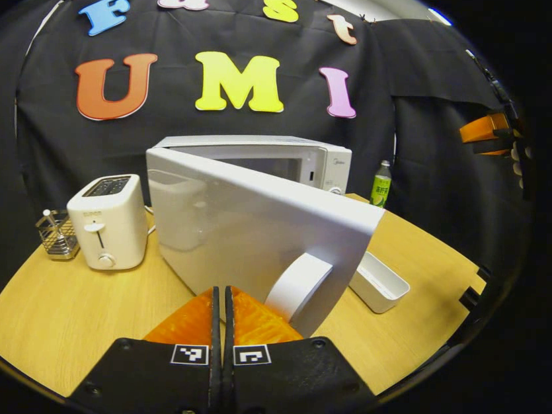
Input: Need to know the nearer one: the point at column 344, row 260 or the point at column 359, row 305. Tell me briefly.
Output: Looks like the point at column 344, row 260.
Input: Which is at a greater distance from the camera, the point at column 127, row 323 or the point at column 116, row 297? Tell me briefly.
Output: Farther: the point at column 116, row 297
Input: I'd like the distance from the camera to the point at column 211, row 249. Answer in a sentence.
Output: It's about 20.1 centimeters away.
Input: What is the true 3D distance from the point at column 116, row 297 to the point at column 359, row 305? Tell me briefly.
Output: approx 39.9 centimeters
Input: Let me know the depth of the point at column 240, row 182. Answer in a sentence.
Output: The point at column 240, row 182 sits about 15.1 centimeters away.
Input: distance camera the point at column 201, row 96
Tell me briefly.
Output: Approximately 59.5 centimeters.
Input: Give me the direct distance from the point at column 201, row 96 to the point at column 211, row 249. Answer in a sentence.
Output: That's roughly 64.6 centimeters.
